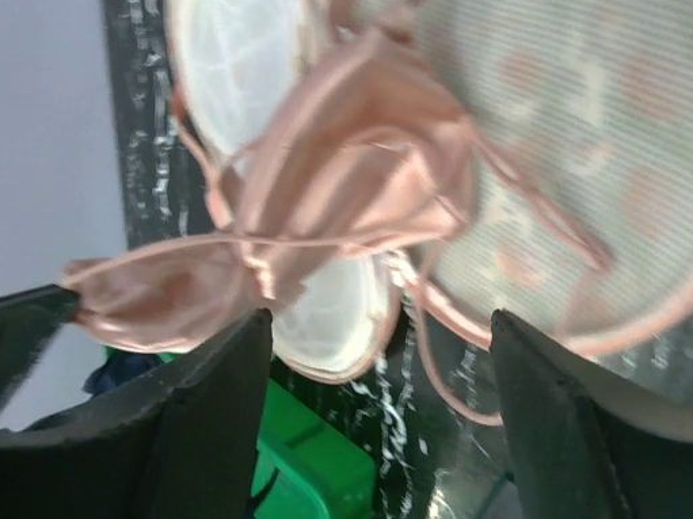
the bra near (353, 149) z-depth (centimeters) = 27.0
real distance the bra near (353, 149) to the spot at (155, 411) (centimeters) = 20.7
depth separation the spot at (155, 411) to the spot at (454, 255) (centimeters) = 21.0
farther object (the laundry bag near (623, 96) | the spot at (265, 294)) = spot at (265, 294)
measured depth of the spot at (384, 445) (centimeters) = 37.9
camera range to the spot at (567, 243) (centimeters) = 24.2
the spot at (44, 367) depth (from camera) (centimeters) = 67.3
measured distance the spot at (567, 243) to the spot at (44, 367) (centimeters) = 65.5
